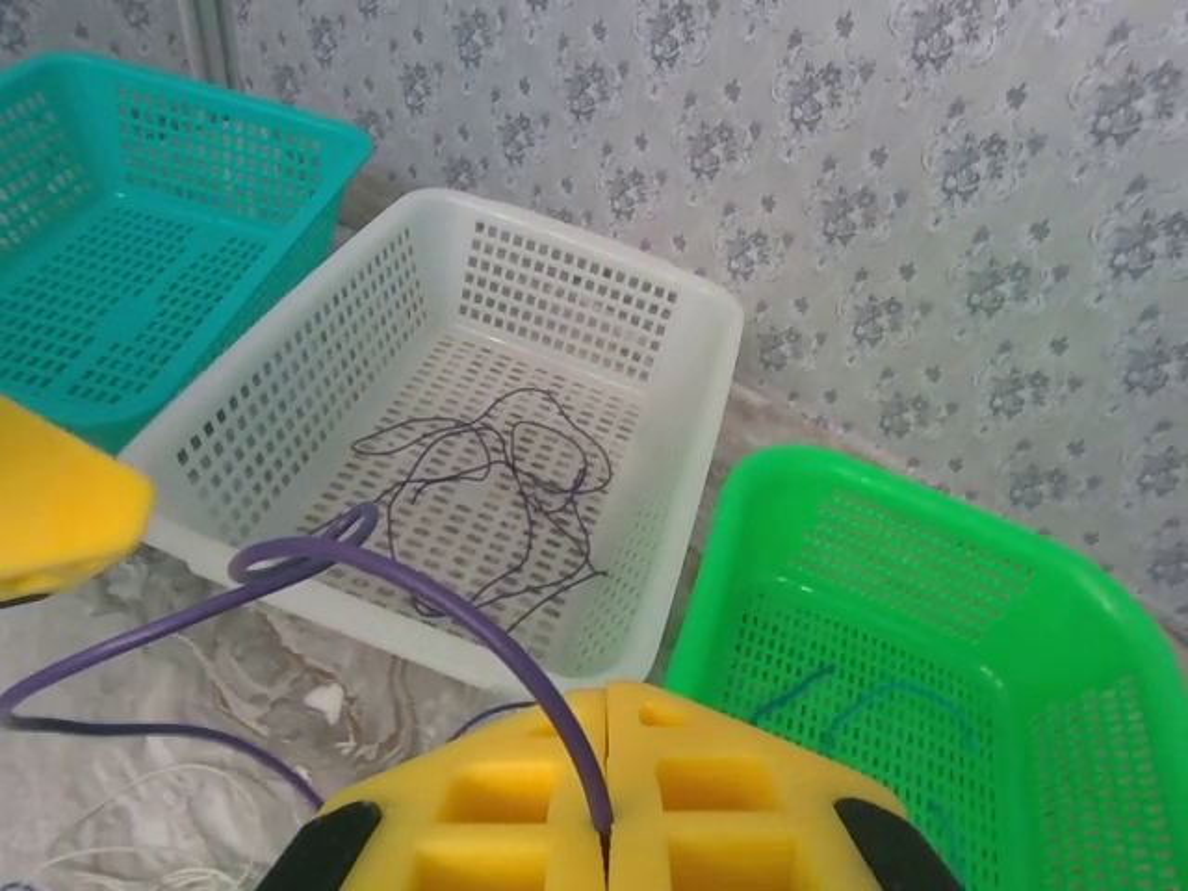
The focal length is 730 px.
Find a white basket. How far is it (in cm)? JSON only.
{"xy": [706, 353], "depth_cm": 51.8}
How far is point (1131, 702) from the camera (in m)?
0.393
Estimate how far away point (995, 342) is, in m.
0.530
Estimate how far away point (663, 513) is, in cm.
39.7
